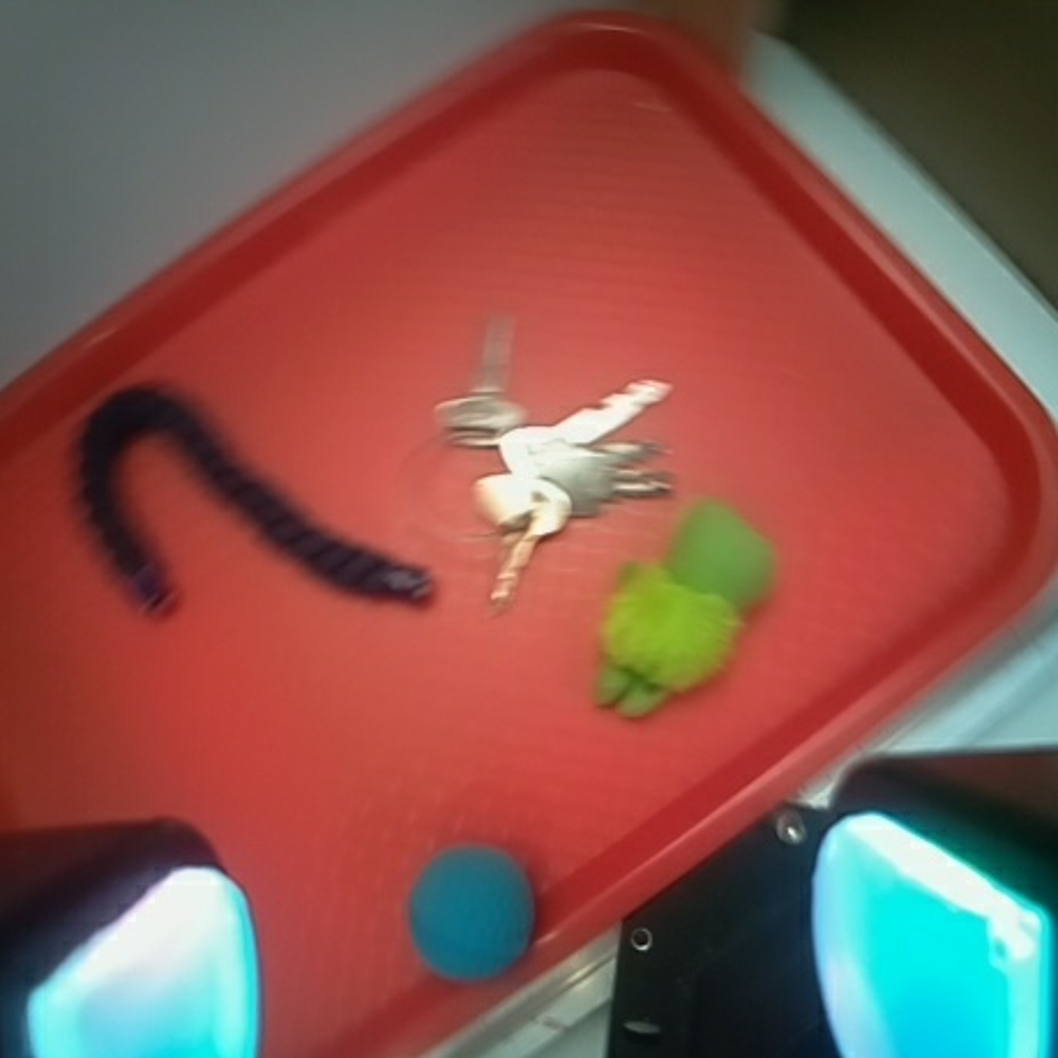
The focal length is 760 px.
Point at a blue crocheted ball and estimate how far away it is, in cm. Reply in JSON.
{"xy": [469, 911], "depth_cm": 23.5}
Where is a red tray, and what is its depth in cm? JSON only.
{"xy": [810, 231], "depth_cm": 28.6}
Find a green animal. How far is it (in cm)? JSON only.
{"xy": [683, 609], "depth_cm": 25.3}
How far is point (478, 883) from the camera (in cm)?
23.9
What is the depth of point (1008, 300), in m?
0.29
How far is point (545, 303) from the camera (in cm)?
29.5
